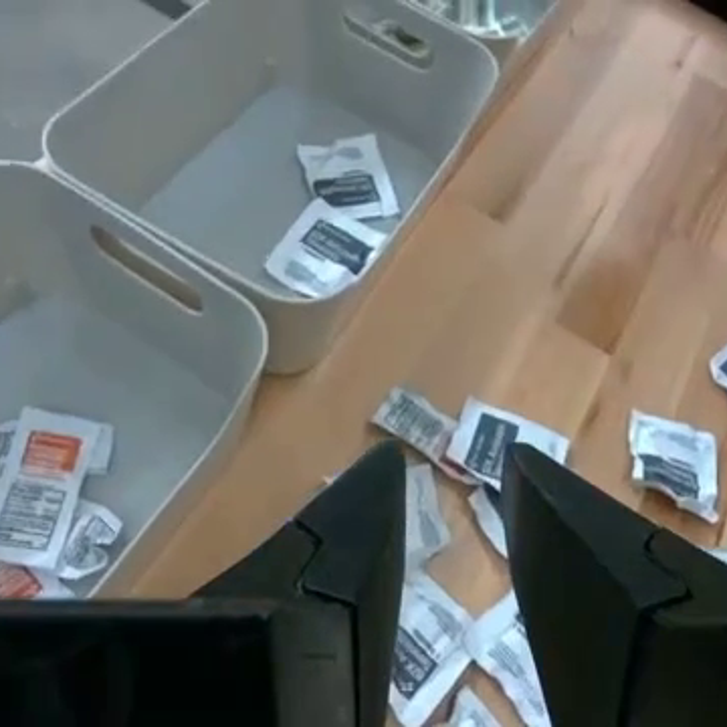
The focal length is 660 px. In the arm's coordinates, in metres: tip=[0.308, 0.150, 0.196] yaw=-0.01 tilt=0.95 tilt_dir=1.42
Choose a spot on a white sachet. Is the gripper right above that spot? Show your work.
White sachet: at (673, 451)
Spot straight below the gripper: (339, 666)
Offset right in the picture ≈ 0.168 m
Offset up in the picture ≈ 0.108 m
Picture right, in the arm's axes = (cos(yaw), sin(yaw)) = (cos(-0.01), sin(-0.01)) = (1.000, -0.010)
Picture up, in the arm's axes = (-sin(yaw), cos(yaw)) = (0.010, 1.000)
Move = offset right · picture right + offset up · picture up = 0.168 · (1.000, -0.010) + 0.108 · (0.010, 1.000) = (0.169, 0.106) m
Target = tip + move = (0.308, 0.150) + (0.169, 0.106) = (0.477, 0.256) m
Length of the move = √(0.169² + 0.106²) = 0.199 m
Lined up (within 0.02 m)? 0.199 ≥ 0.02, so no
